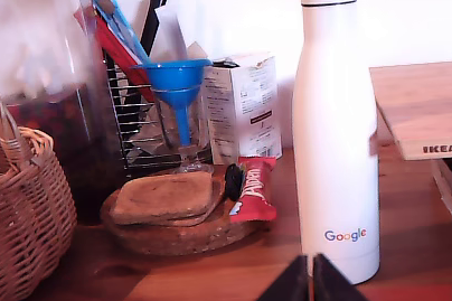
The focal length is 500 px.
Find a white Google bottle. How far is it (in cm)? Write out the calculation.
Pixel: (338, 121)
Edges: (292, 124), (376, 120)
Size in the image = sqrt((376 - 292)^2 + (124 - 120)^2) = 84 px
Actual size: about 6.4 cm
Distance = focal length * actual size / size in the image = 500 * 6.4 / 84 = 38.1 cm
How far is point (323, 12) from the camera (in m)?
0.337
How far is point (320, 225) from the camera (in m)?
0.423
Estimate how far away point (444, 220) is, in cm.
54.9
